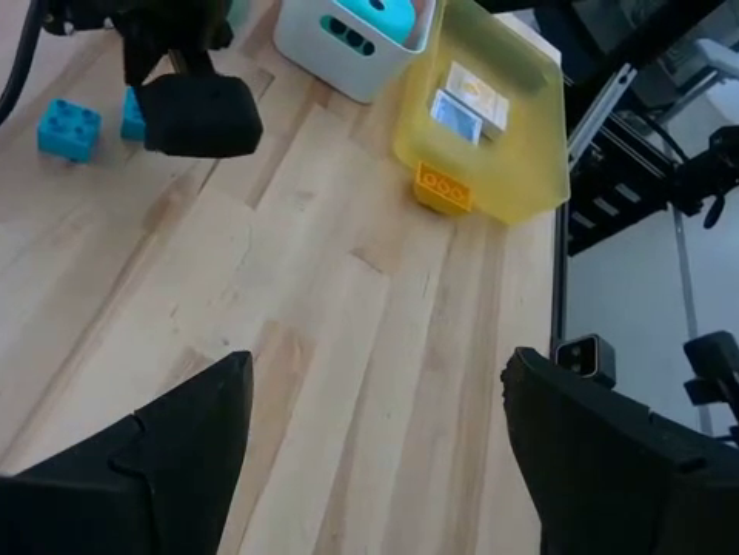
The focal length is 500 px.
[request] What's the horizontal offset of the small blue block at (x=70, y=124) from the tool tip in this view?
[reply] Relative to the jaws, the side-to-side position of the small blue block at (x=70, y=124) is 0.190 m left.
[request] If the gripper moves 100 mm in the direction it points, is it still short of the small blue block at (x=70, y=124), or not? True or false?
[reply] true
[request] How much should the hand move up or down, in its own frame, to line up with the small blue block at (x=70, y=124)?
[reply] For the arm to point straight at the small blue block at (x=70, y=124), its up/down shift in the gripper frame is 0.041 m up.
